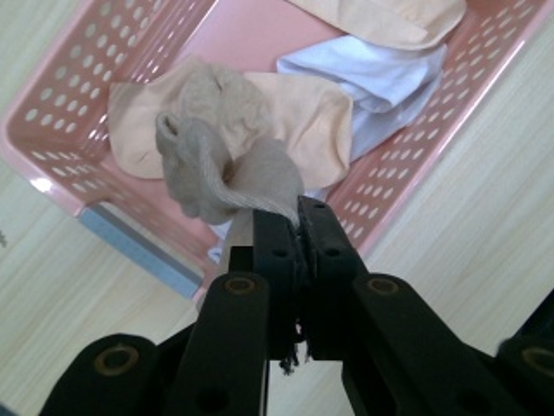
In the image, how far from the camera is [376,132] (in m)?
0.29

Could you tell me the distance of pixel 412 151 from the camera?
242mm

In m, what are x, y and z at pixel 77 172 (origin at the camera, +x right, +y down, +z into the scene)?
(-0.129, -0.023, 0.235)

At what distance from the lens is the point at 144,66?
0.906 ft

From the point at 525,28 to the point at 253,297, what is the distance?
0.24 m

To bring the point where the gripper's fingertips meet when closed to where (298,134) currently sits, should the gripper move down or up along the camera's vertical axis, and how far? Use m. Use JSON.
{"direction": "up", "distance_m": 0.060}

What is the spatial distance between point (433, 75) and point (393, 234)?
123mm

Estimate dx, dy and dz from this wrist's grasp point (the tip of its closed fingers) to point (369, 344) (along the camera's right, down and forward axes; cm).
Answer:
(1.3, 1.6, -4.8)

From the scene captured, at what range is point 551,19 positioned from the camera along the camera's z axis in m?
0.31

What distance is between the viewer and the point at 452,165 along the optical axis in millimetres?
310

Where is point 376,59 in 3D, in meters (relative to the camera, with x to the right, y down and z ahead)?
(0.073, -0.109, 0.281)

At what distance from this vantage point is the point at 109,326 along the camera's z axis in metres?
0.30

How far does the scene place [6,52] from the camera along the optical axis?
0.27m

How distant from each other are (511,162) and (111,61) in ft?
1.04

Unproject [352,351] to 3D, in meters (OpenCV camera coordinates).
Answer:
(0.015, 0.030, 0.078)

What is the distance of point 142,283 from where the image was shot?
29.5 cm

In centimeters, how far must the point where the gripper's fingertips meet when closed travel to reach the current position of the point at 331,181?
17.0

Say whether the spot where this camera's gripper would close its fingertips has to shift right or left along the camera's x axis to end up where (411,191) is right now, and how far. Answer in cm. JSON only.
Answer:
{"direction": "right", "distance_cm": 7.4}

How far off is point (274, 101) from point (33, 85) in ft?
0.48

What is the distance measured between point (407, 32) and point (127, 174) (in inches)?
9.19

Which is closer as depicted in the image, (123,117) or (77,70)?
(77,70)

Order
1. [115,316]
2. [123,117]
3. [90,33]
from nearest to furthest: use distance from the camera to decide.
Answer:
1. [90,33]
2. [123,117]
3. [115,316]

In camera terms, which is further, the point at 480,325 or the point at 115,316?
the point at 480,325

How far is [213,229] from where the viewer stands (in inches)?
11.37

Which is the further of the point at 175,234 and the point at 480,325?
the point at 480,325

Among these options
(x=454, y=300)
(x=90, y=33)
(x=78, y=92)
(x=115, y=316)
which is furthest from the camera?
(x=454, y=300)

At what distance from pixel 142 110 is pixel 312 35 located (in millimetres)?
140
